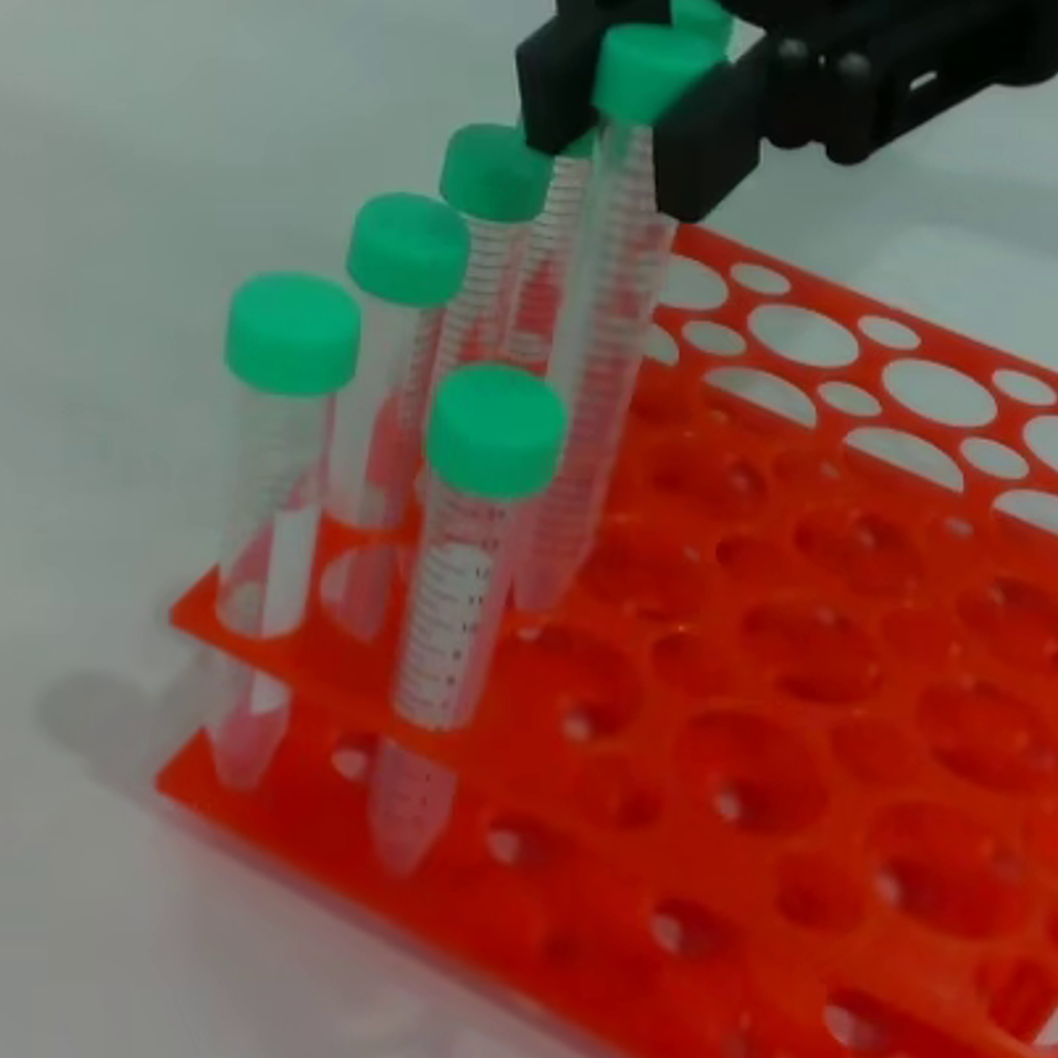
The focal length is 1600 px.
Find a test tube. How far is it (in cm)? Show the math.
Position in the image: (648, 64)
Endpoints: (518, 602), (669, 29)
Size in the image = sqrt((669 - 518)^2 + (602 - 29)^2) = 593 px
Actual size ≈ 11.0 cm
Distance = focal length * actual size / size in the image = 1600 * 11.0 / 593 = 29.7 cm
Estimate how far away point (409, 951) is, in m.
0.303
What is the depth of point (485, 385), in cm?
24.9
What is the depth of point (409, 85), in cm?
58.2
